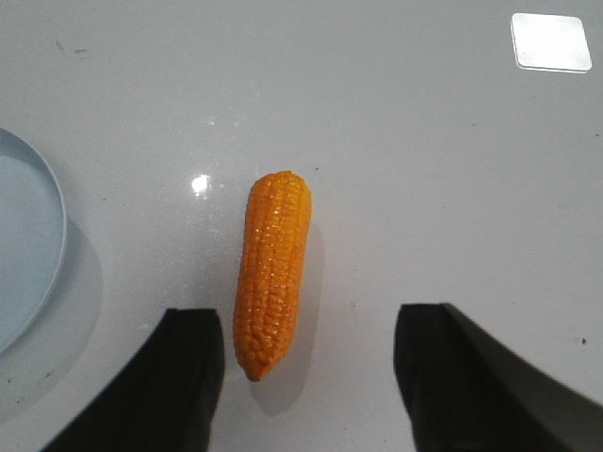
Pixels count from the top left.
Operator: What's the camera's distance to the spot at <487, 247>?
A) 19 centimetres
B) 6 centimetres
C) 10 centimetres
D) 34 centimetres
Robot: D) 34 centimetres
Operator: Can you tell how far the spot at <584, 249> is from the camera?
A) 34 centimetres
B) 16 centimetres
C) 8 centimetres
Robot: A) 34 centimetres
Operator: From this vantage point, how far off is the spot at <236, 380>?
A) 14 centimetres
B) 29 centimetres
Robot: B) 29 centimetres
Operator: Please report the distance between the lens and the spot at <511, 354>.
A) 31 centimetres
B) 17 centimetres
C) 9 centimetres
D) 5 centimetres
Robot: C) 9 centimetres
Operator: Say whether the spot at <39, 300> is located less than 10 centimetres from the camera that shot this.
A) Yes
B) No
Robot: B) No
